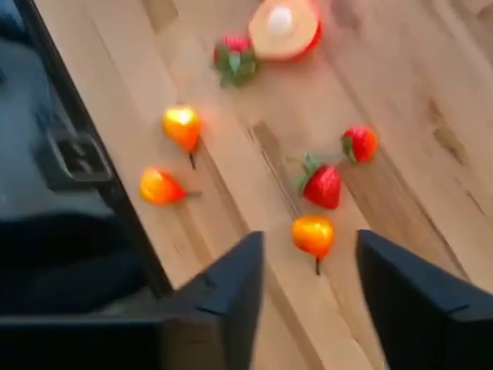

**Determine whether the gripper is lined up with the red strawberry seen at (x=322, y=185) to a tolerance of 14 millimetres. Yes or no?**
no

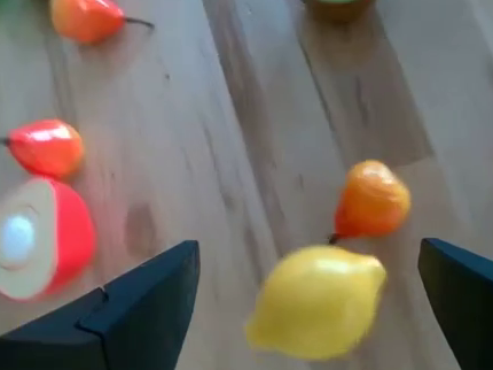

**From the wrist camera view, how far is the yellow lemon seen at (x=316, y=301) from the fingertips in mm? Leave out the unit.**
35

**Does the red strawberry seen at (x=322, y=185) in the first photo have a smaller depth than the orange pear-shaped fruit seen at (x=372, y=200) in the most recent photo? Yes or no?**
no

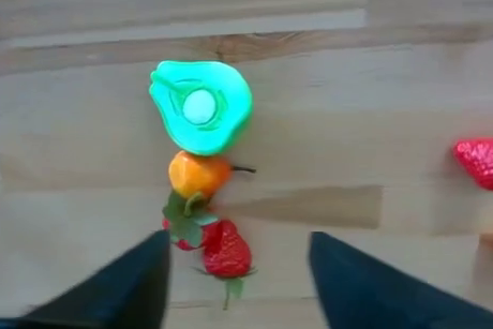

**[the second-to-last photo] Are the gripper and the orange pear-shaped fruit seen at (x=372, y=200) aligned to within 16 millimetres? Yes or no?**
no

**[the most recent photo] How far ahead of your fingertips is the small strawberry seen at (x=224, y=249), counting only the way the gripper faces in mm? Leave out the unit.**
89

